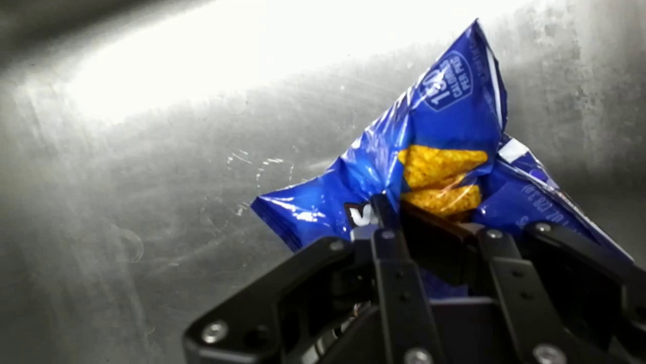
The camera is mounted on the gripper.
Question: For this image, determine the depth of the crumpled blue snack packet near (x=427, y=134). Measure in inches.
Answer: 5.9 inches

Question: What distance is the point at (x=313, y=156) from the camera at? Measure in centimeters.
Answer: 21.7 centimeters

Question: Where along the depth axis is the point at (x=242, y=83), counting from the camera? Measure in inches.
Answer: 8.5 inches

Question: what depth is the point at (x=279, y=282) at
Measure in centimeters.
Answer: 10.1 centimeters

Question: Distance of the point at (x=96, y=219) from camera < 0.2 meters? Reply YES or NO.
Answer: NO

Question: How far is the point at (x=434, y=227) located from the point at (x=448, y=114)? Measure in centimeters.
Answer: 4.6 centimeters

